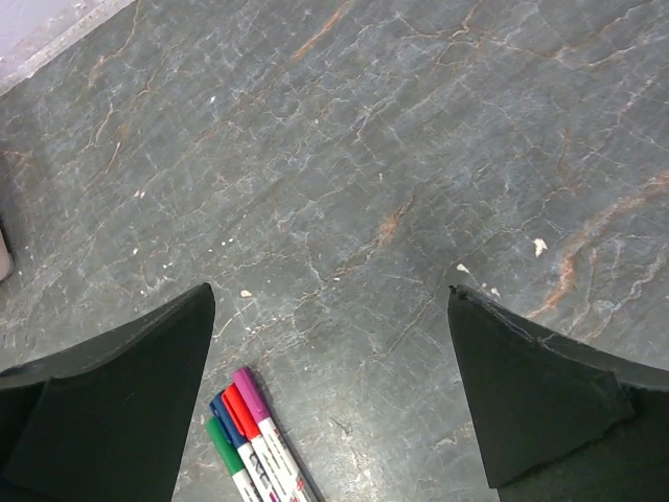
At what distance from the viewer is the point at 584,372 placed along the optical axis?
0.076 meters

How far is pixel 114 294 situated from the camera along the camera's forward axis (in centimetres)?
36.2

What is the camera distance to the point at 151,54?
15.52 inches

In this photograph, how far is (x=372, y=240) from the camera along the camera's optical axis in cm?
28.7

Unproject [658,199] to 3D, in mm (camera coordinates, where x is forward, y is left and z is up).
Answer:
(231, -185, 30)

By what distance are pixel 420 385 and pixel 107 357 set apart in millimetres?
214

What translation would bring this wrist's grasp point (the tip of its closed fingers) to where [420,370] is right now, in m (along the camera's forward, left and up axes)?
(0.112, -0.057, -0.059)

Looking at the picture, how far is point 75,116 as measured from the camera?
16.48 inches

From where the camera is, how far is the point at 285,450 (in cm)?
27.7

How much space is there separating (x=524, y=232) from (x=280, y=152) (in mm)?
189

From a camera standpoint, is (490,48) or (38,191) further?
(38,191)

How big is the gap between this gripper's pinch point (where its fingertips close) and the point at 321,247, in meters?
0.151

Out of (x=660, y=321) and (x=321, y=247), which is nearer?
(x=660, y=321)

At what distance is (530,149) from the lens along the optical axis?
0.851ft

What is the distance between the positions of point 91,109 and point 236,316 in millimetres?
278

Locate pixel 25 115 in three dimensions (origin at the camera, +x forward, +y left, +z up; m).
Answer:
(0.448, 0.343, 0.152)

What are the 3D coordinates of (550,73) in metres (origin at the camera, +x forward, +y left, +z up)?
(0.262, -0.140, 0.116)

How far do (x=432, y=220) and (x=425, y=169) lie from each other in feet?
0.118

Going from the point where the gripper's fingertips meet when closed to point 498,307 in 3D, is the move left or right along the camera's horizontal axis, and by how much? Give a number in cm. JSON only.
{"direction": "right", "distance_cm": 5.1}

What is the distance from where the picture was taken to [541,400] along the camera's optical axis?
8.3cm

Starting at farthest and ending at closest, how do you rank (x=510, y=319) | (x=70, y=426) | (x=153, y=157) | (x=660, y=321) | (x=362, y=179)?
1. (x=153, y=157)
2. (x=362, y=179)
3. (x=660, y=321)
4. (x=510, y=319)
5. (x=70, y=426)

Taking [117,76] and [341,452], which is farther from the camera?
[117,76]

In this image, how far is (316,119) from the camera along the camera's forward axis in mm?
318

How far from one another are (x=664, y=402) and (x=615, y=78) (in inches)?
10.47

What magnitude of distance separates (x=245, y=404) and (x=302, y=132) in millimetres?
209

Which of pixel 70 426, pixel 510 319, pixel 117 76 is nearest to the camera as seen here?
pixel 70 426

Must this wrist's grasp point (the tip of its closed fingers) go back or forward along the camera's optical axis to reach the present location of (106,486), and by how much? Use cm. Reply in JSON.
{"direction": "back", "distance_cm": 6.7}
